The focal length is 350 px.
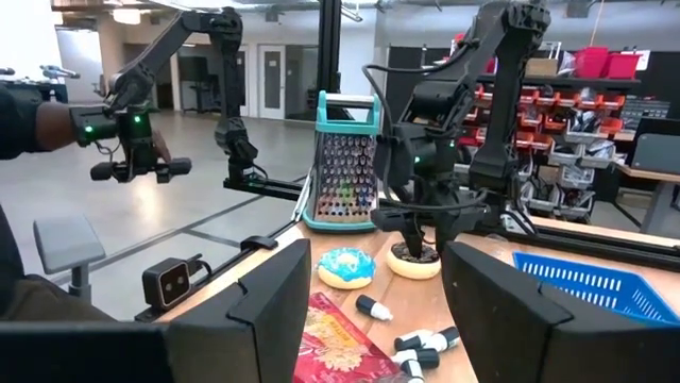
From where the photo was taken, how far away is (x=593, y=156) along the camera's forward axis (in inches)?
73.36

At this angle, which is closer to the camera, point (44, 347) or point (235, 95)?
point (44, 347)

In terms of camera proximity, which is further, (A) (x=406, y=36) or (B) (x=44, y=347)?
(A) (x=406, y=36)

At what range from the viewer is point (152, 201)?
3273mm

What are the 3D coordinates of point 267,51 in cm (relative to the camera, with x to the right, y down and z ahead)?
(-112.1, -213.0, 514.5)

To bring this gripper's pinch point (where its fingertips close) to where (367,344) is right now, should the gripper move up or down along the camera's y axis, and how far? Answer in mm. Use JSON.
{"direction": "down", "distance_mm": 137}

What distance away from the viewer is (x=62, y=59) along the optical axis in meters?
4.38

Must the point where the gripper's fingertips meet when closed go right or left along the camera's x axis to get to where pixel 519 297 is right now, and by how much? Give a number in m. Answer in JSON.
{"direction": "right", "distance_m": 0.025}

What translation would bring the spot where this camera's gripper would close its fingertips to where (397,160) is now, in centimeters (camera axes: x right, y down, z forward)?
(5.9, -6.0, 31.6)

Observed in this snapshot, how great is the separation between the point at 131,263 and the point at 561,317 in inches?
103.22

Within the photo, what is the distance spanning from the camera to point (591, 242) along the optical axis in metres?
0.63

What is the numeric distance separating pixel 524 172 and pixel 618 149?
0.53 m

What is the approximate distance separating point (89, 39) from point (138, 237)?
143.83 inches

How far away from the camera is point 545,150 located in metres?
1.98

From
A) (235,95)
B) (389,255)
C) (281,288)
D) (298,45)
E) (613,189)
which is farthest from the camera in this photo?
(298,45)

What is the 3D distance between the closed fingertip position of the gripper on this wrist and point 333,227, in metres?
0.53

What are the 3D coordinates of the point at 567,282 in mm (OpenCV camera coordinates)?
(308, 121, 463)

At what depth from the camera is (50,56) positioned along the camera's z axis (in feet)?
14.03

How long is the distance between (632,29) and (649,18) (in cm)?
14.9

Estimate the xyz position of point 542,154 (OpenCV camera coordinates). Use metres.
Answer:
(1.182, -0.228, 2.011)

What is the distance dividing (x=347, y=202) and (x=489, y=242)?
277 mm

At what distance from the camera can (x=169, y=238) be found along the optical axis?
256.7 cm

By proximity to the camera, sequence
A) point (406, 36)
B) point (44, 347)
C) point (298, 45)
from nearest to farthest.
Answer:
point (44, 347) < point (406, 36) < point (298, 45)

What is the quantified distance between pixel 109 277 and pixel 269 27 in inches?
165.84

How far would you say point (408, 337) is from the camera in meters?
0.36

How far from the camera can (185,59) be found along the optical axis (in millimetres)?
5045

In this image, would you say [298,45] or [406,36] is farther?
[298,45]
